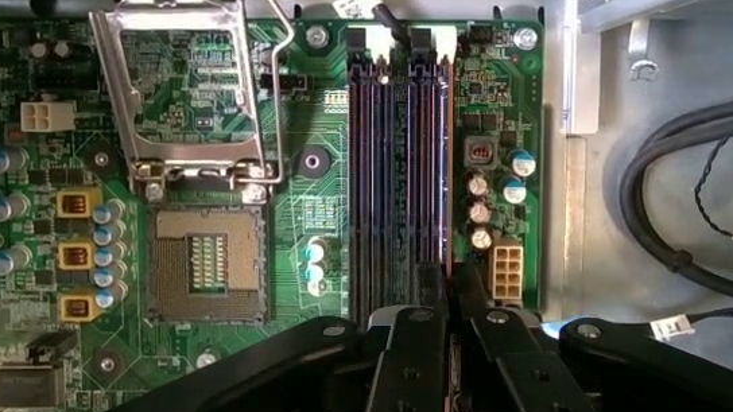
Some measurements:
Supposing the image were spun a quarter turn four times, would the ram lie to the right or left of the CPU socket? Answer: right
If a push sent the ram sliding toward the CPU socket, which direction would it head from the camera's viewpoint, left or right? Answer: left
